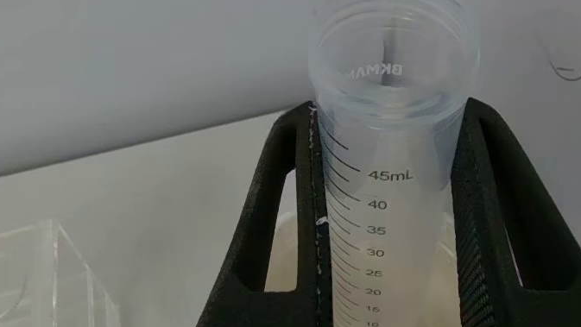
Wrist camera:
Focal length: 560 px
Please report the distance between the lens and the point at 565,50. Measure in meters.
0.200 m.
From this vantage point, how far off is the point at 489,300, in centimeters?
8.2 cm.
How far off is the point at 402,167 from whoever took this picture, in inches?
4.6 in.
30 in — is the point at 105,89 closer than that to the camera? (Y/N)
Y.
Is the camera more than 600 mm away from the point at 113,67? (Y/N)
N.
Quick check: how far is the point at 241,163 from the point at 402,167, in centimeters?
20.9 cm.
